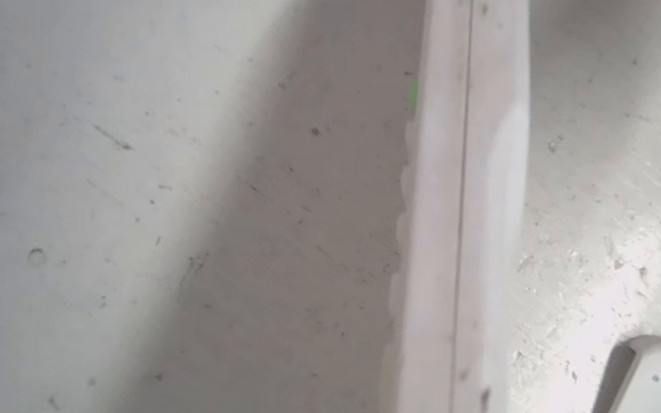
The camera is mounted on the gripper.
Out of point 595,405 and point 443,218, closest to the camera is point 443,218.
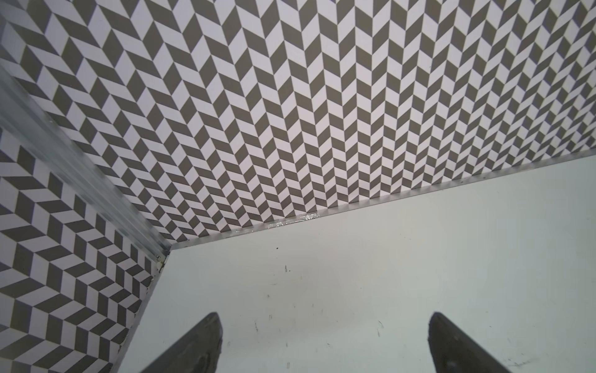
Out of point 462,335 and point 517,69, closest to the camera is point 462,335.
